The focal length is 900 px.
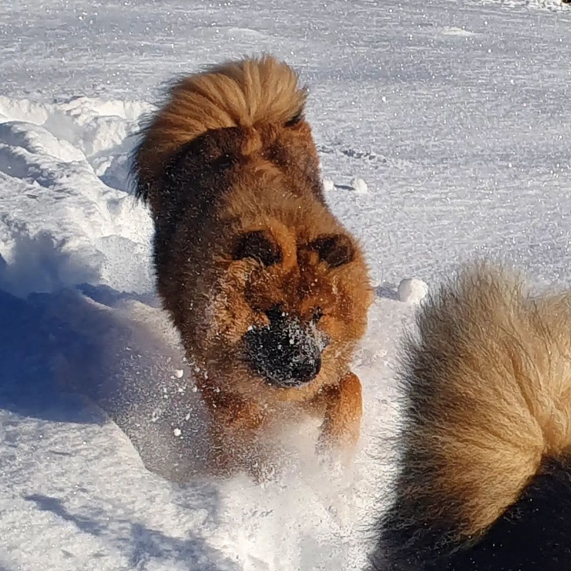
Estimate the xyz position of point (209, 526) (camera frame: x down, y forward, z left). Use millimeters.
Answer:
(779, 2910, 246)

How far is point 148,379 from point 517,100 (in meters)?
7.08

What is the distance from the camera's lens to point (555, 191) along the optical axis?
7.08m

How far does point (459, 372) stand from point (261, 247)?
1.68 metres

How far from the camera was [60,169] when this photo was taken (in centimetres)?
617

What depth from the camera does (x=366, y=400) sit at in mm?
4395

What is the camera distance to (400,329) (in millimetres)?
4695

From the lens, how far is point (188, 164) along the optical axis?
4.57 m

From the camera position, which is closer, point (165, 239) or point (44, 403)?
point (44, 403)

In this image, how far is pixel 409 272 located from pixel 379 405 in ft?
4.56

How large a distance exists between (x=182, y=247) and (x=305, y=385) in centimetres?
86

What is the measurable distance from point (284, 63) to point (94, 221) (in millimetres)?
1489

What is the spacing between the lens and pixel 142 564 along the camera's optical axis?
262cm

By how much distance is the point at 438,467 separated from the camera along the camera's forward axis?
1990 millimetres

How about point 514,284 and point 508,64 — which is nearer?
point 514,284

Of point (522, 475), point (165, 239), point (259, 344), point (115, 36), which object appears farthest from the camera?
point (115, 36)

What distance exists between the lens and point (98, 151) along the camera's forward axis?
7324 millimetres

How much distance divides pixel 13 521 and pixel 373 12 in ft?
43.1

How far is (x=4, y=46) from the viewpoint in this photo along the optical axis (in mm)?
10656

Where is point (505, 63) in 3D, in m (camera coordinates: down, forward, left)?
(-2.92, 11.86, -2.90)

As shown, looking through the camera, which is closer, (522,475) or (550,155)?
(522,475)

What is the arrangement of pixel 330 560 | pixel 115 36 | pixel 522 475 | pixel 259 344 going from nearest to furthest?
pixel 522 475 → pixel 330 560 → pixel 259 344 → pixel 115 36

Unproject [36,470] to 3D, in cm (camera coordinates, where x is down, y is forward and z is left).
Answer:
(62, 303, 84)
